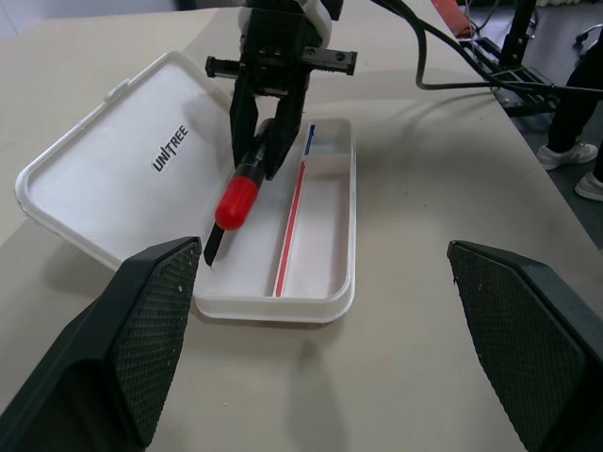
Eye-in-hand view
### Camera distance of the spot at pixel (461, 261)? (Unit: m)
0.097 metres

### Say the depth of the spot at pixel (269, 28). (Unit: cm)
23.0 centimetres

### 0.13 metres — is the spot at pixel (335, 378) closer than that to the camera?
Nope

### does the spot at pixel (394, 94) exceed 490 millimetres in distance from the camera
Nope

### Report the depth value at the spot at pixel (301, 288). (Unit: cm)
20.1 centimetres

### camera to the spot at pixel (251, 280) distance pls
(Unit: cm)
20.8 centimetres

